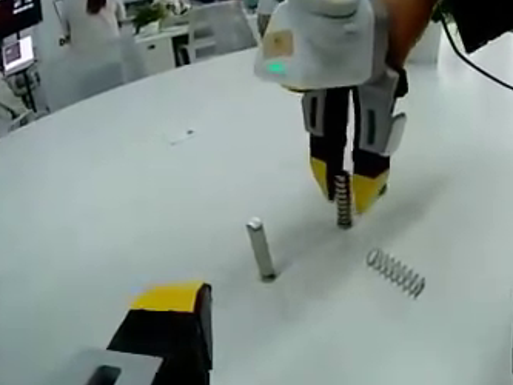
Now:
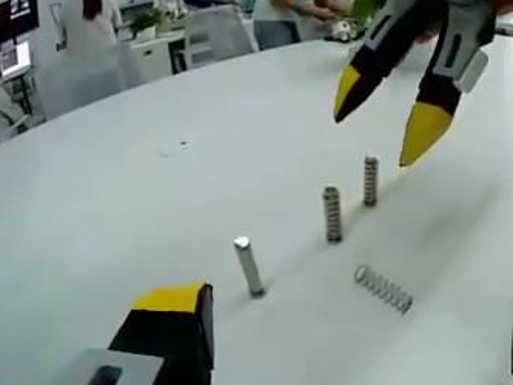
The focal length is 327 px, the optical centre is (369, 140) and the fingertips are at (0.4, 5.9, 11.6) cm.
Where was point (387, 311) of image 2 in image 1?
[399, 294]
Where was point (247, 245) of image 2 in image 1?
[259, 226]
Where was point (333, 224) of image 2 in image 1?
[344, 208]
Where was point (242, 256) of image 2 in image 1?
[254, 237]
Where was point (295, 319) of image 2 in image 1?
[306, 304]
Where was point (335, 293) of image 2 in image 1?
[346, 277]
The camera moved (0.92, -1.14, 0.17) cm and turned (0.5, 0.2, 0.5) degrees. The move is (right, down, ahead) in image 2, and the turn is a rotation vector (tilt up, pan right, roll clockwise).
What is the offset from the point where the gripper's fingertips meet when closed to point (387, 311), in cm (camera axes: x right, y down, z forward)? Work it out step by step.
Match in image 1: (399, 294)
Lens distortion: too large to triangulate
Estimated depth ≈ 22.9 cm
Right of the camera ≈ 1.4 cm
Down from the camera ≈ 13.2 cm
From the fingertips = (right, down, depth) - fingertips = (1.4, 13.2, 22.9) - (0.4, 5.9, 11.6) = (1.0, 7.3, 11.3) cm
Is that point where the fingertips would close? no
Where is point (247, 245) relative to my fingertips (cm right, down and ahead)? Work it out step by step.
Match in image 1: (259, 226)
Lens distortion: too large to triangulate
Estimated depth ≈ 21.3 cm
Right of the camera ≈ -8.7 cm
Down from the camera ≈ 7.5 cm
From the fingertips = (right, down, depth) - fingertips = (-8.7, 7.5, 21.3) - (0.4, 5.9, 11.6) = (-9.1, 1.6, 9.7) cm
Is that point where the fingertips would close? no
